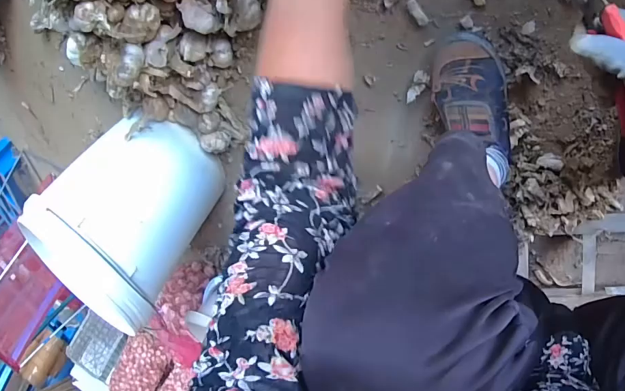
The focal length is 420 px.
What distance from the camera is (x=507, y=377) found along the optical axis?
7.37 inches

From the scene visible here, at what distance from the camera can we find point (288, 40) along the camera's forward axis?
0.870 ft

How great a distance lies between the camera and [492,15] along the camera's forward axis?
41.2cm

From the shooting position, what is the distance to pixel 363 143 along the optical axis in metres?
0.651

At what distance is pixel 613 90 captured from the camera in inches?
10.51

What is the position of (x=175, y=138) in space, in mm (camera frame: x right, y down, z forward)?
(-269, -101, 774)

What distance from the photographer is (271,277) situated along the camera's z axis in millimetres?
234

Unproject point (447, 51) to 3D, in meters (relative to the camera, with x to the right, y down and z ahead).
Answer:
(0.147, -0.162, 0.434)

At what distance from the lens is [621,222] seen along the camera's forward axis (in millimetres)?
504

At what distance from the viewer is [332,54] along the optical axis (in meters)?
0.279

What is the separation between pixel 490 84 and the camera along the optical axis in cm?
42.8

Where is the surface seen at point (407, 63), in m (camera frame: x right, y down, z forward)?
(0.118, -0.169, 0.510)
